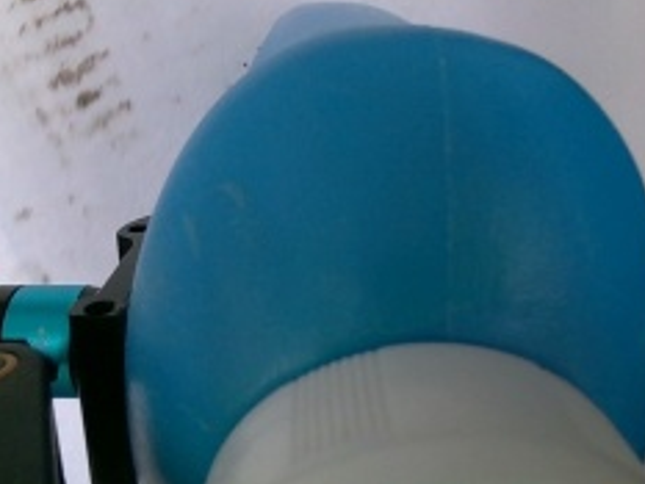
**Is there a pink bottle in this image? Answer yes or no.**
no

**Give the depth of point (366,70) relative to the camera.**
about 8.4 cm

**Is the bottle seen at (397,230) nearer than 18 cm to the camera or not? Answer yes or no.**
yes

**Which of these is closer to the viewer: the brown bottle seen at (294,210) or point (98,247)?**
brown bottle not found

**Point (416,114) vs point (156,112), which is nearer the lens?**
point (416,114)

